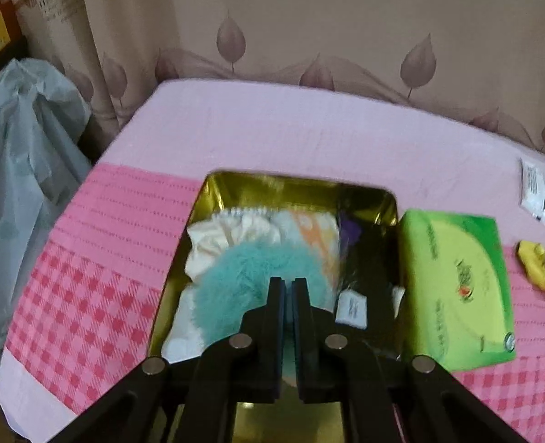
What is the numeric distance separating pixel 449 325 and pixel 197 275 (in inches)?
6.81

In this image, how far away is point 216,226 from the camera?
0.677 feet

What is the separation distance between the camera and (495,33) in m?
0.21

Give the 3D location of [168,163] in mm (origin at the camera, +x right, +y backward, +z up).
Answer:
(-133, -335, 73)

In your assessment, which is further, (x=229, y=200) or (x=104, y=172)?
(x=104, y=172)

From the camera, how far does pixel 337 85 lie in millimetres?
384

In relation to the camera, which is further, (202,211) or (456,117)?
(456,117)

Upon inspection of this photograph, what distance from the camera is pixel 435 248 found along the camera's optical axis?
185 mm

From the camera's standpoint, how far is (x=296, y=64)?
1.226 ft

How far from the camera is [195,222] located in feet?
0.77

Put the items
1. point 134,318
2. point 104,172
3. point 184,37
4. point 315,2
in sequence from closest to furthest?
point 134,318 < point 315,2 < point 104,172 < point 184,37

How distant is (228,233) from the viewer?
0.650 feet

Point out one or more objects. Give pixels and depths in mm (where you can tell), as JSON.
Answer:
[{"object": "white sealed packet", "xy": [536, 191]}, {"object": "green tissue pack", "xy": [456, 283], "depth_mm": 167}, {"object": "gold tin tray", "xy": [218, 186], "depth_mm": 262}, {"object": "fluffy teal puff", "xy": [246, 279]}]

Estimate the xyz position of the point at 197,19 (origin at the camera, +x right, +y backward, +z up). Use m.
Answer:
(-0.122, -0.344, 0.312)

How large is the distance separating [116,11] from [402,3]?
16.08 inches

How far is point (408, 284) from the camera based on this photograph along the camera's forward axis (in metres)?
0.18

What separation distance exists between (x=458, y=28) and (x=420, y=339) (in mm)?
366

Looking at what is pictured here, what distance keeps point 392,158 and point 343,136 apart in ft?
0.23
